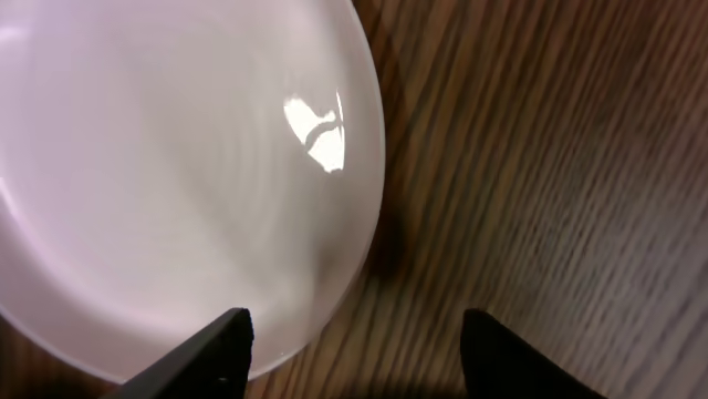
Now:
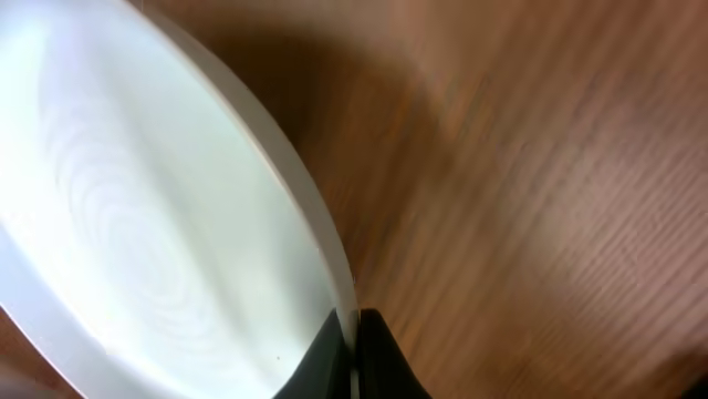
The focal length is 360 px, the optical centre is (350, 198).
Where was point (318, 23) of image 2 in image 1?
out of view
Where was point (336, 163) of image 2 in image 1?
out of view
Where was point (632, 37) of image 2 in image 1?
out of view
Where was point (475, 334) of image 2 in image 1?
out of view
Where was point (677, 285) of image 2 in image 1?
out of view
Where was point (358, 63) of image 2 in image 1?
out of view
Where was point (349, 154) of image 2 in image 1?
out of view
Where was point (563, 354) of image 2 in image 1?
out of view
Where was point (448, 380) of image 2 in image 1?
out of view
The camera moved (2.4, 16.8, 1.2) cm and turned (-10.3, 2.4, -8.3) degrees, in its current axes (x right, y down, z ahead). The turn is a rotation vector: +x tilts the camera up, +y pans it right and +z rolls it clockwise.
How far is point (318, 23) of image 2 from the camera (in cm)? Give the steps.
Same point in image 1: out of view, so can't triangulate
Estimated depth ≈ 15.9 cm
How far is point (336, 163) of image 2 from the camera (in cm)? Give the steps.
Same point in image 1: out of view, so can't triangulate
Estimated depth ≈ 18.1 cm
